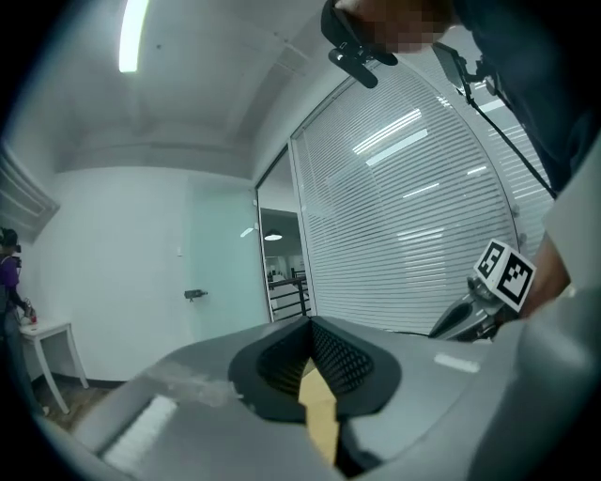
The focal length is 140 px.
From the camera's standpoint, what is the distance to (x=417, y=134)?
1.446 feet

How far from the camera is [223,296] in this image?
1340 mm

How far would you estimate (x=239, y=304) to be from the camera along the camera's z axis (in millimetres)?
1427

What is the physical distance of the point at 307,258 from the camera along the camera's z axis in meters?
1.012

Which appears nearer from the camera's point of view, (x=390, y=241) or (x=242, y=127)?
(x=390, y=241)

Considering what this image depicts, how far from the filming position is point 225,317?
1304mm

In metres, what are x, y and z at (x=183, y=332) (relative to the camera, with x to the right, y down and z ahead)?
(-1.181, 0.897, 1.004)

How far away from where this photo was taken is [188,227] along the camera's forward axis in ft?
4.106

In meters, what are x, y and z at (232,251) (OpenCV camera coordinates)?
(-0.801, 0.113, 1.500)

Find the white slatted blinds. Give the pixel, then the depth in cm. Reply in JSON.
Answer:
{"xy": [413, 236], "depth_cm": 50.6}

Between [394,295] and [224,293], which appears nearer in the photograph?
[394,295]

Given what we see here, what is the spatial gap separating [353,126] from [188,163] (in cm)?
185.4

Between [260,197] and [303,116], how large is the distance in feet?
3.786

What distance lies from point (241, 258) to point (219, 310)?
61.9 centimetres

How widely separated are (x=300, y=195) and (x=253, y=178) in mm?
1151

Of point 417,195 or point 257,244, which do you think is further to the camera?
point 257,244

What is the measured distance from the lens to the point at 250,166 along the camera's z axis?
1.866 metres

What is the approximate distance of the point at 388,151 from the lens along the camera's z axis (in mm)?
563
